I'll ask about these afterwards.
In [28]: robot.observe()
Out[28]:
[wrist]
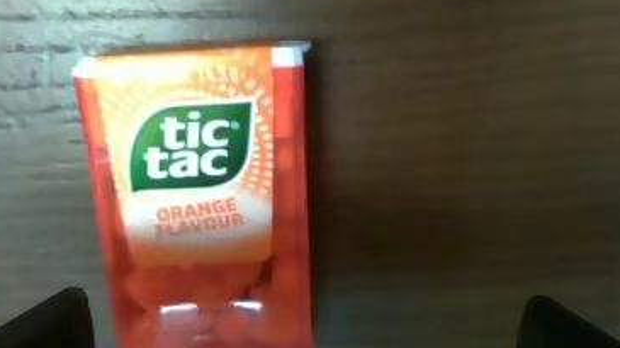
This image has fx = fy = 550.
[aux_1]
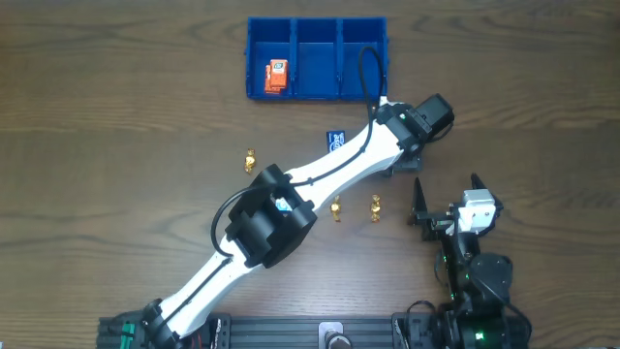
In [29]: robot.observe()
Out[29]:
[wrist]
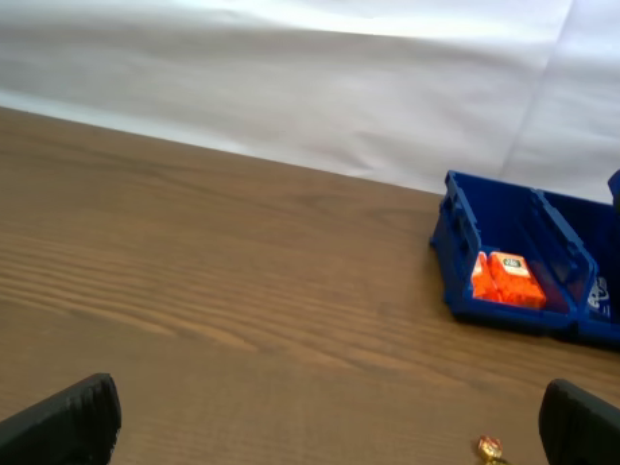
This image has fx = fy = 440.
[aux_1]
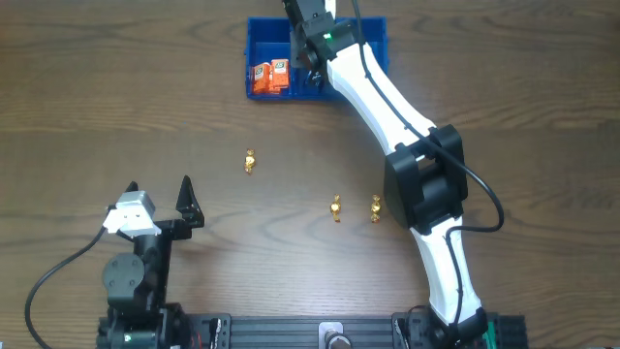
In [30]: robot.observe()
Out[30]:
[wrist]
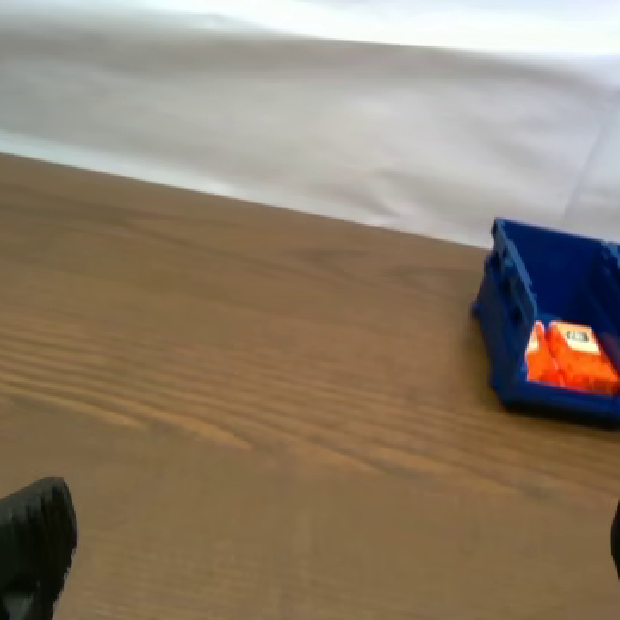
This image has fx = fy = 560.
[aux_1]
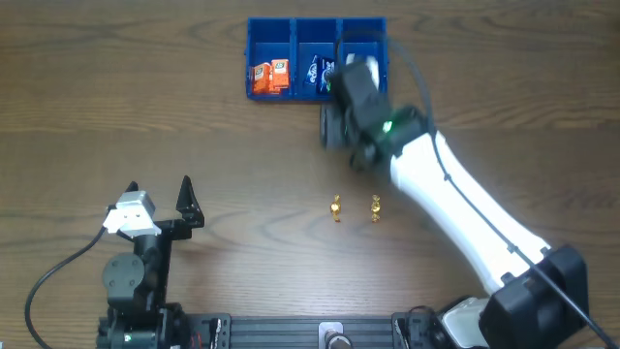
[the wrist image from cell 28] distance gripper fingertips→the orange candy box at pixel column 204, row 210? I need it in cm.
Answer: 2.6 cm
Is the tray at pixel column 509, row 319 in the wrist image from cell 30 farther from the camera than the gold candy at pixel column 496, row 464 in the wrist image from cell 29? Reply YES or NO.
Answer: YES
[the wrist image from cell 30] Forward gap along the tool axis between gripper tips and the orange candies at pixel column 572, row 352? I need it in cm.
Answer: 28.1 cm
